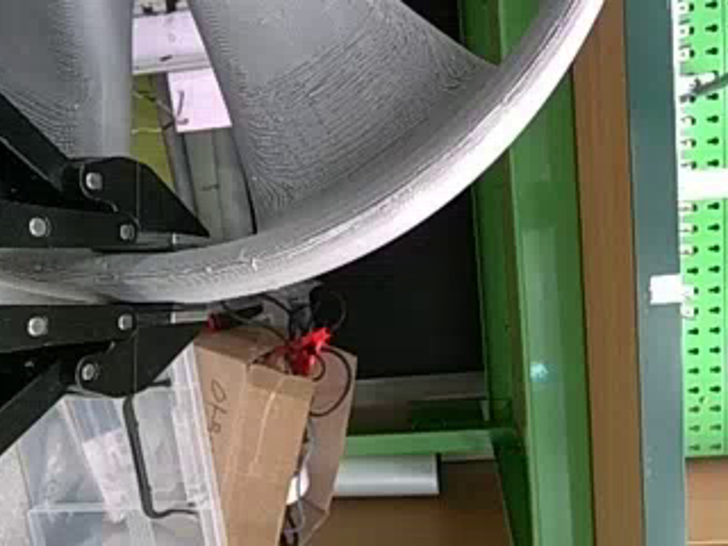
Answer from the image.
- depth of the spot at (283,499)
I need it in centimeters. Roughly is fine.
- about 72 cm
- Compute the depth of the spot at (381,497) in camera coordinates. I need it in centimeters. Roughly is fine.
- about 126 cm
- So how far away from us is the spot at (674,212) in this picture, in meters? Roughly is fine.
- about 0.31 m
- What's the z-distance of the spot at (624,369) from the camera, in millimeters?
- about 352 mm
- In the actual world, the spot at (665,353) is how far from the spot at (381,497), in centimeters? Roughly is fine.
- about 109 cm
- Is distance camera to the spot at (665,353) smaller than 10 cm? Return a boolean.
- false
